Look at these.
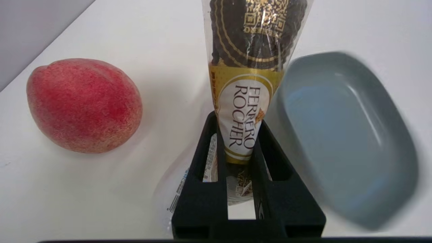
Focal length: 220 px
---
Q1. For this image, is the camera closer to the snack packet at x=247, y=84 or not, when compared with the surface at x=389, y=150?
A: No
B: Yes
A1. B

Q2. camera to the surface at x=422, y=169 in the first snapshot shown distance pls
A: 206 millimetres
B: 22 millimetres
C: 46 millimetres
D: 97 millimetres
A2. A

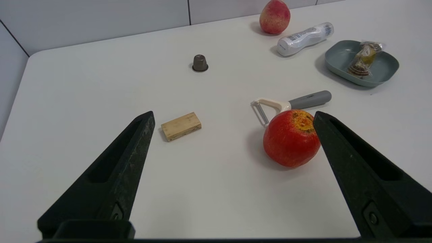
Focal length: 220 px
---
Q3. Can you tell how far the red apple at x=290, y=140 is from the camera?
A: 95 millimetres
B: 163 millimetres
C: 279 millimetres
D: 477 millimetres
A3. C

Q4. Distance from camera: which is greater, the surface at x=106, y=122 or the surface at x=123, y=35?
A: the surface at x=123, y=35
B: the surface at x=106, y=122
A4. A

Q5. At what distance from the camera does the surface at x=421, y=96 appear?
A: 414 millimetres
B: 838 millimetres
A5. A

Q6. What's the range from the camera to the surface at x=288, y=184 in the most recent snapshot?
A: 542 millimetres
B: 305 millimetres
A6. B

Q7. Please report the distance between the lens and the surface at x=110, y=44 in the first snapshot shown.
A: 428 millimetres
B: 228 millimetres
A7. B

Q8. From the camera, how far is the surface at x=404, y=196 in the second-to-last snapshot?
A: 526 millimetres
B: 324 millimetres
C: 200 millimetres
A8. C

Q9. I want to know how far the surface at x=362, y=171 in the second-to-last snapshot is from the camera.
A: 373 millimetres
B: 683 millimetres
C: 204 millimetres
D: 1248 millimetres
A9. C

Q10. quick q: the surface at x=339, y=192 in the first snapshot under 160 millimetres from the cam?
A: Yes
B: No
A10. B

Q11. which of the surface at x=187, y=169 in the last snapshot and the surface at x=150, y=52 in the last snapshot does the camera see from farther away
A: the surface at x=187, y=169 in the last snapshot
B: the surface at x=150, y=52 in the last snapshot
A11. B

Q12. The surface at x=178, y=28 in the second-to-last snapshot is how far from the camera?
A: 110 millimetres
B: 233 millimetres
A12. B

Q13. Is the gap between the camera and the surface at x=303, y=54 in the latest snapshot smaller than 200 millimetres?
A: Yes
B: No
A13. B

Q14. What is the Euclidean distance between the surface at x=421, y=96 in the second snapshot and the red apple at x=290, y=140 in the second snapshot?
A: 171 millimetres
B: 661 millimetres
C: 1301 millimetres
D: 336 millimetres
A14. D

